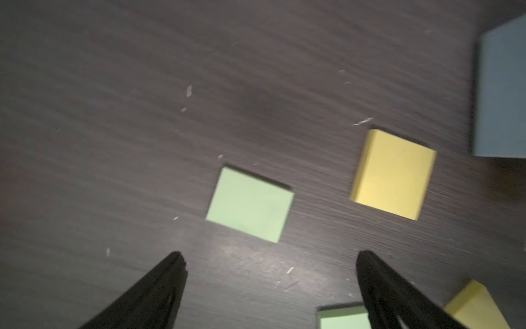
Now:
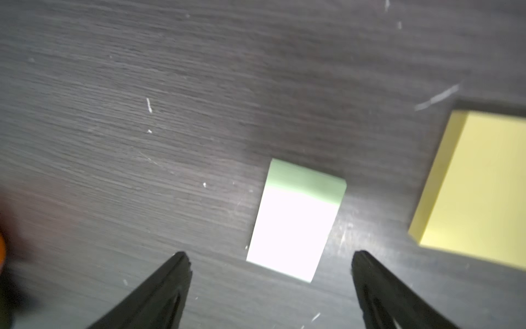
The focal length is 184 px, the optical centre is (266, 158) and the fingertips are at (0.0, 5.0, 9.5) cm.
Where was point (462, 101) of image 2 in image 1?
[374, 125]
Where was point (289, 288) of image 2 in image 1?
[256, 243]
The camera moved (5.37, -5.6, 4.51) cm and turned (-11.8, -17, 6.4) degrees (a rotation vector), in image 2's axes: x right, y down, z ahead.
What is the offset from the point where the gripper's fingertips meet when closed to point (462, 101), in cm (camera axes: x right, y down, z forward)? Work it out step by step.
Match in image 1: (374, 125)
Lens distortion: small
Without the rotation = (374, 125) rotated by (11.8, 17, -6.4) degrees = (472, 47)
Parallax in y = 47 - 101 = -54 px
Pixels from centre = 47 - 158 = -111 px
Depth = (focal length * move down - pixels from centre * move ahead) / parallax = (184 * (-5.6) - (-111) * 4.51) / (-54) = (-1030.4 - (-500.61)) / (-54) = -529.79 / (-54) = 9.8 cm
Right of the camera: about 10.5 cm
Down from the camera: about -2.8 cm
Offset = (right, down, depth) - fingertips = (10.5, -2.8, 9.8) - (0.0, 5.0, 9.5) = (10.5, -7.8, 0.3) cm
Between the fingers? no
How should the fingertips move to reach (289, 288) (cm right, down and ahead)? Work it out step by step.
Match in image 1: (256, 243)
Lens distortion: small
Without the rotation = (256, 243) rotated by (11.8, 17, -6.4) degrees = (318, 200)
Parallax in y = 200 - 288 = -88 px
Pixels from centre = 200 - 158 = 42 px
Depth = (focal length * move down - pixels from centre * move ahead) / parallax = (184 * (-5.6) - 42 * 4.51) / (-88) = (-1030.4 - 189.42) / (-88) = -1219.82 / (-88) = 13.9 cm
Right of the camera: about 1.7 cm
Down from the camera: about 9.2 cm
Offset = (right, down, depth) - fingertips = (1.7, 9.2, 13.9) - (0.0, 5.0, 9.5) = (1.7, 4.2, 4.4) cm
Between the fingers? no
